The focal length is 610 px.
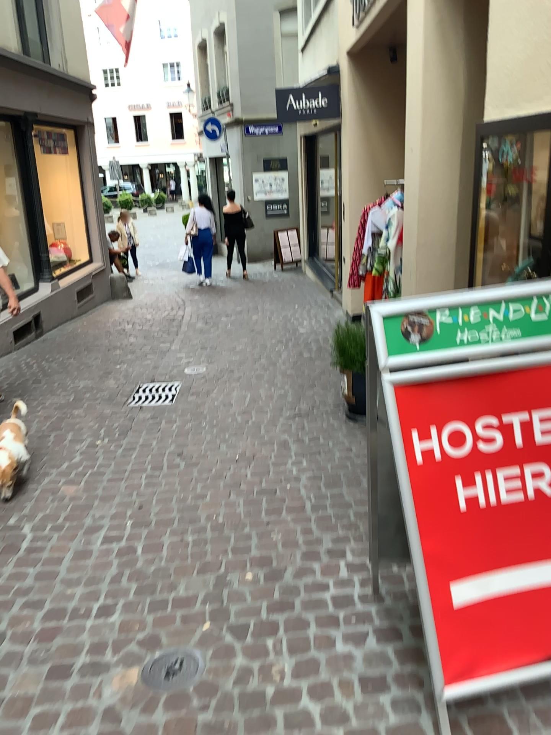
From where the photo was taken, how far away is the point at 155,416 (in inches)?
171

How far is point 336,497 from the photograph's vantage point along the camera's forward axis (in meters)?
3.04

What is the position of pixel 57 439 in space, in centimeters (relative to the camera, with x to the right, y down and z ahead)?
(-142, 52, 398)

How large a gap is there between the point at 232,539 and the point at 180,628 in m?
0.58

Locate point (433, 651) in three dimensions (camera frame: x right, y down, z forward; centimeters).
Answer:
(43, 80, 166)

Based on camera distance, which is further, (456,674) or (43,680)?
(43,680)

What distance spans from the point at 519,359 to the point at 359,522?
1.32 metres

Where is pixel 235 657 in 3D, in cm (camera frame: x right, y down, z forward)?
(-13, 98, 201)

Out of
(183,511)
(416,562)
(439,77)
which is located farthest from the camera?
(439,77)

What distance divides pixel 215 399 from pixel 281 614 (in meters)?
2.56

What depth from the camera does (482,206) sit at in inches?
103

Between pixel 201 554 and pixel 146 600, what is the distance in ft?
1.12

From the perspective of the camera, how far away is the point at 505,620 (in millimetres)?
1750

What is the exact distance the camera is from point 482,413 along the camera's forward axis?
177 centimetres

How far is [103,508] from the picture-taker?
309 centimetres

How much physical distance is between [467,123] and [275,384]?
2.66 m

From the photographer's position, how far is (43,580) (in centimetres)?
253

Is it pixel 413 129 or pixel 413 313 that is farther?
pixel 413 129

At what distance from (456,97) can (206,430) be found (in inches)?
98.1

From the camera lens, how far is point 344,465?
134 inches

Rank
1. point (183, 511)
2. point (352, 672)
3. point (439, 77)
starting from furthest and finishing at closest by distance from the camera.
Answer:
point (439, 77) > point (183, 511) > point (352, 672)

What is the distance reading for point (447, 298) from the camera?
68.5 inches
